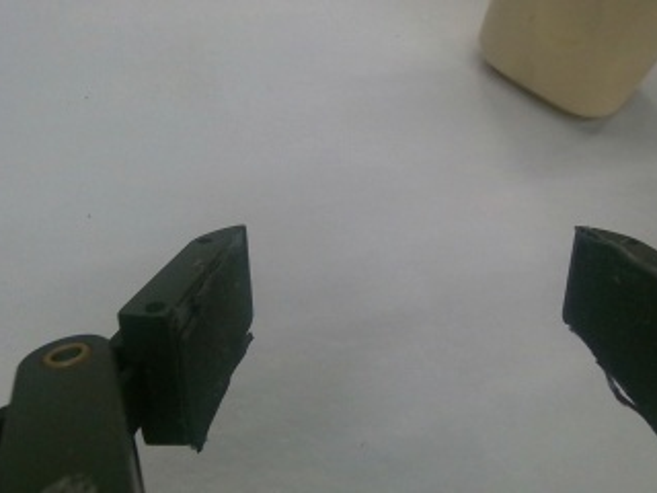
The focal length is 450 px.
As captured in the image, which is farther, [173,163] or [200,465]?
[173,163]

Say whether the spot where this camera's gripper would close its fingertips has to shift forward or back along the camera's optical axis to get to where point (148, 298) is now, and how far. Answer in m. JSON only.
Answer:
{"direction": "back", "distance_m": 0.038}

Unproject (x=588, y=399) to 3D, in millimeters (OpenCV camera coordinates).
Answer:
(86, 51, 140)

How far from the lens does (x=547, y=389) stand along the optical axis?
0.463 feet

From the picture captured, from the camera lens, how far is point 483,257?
168mm

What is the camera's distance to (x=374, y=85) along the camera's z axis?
0.220m

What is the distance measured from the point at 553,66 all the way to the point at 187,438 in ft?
0.712

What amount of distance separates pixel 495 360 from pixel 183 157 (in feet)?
0.464

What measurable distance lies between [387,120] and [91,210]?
128mm

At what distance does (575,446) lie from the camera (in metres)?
0.132

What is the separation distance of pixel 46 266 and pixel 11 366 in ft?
0.110

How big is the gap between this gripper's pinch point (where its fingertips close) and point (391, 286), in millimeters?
50

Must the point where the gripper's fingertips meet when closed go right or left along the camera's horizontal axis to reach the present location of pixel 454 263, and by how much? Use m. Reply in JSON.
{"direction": "right", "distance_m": 0.029}

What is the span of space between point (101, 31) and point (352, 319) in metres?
0.188

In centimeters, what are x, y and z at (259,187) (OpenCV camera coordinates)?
(-2.7, -2.3, 17.8)

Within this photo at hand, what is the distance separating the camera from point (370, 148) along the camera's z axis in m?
0.195

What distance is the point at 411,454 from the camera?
0.128 m

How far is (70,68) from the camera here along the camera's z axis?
207 millimetres

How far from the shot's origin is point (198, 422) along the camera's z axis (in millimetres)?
73

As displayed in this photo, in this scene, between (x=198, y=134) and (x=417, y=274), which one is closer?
(x=417, y=274)

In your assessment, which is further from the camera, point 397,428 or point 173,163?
point 173,163

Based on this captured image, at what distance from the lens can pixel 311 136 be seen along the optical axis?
197 mm

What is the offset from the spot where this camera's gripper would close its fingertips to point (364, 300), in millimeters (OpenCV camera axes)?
(-6, 17, 44)

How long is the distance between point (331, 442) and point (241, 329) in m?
0.056

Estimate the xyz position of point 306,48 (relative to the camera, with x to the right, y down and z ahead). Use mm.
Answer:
(-11, -103, 232)

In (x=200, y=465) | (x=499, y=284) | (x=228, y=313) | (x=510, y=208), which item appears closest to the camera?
(x=228, y=313)

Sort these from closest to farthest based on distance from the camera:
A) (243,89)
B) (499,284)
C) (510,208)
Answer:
(499,284) < (510,208) < (243,89)
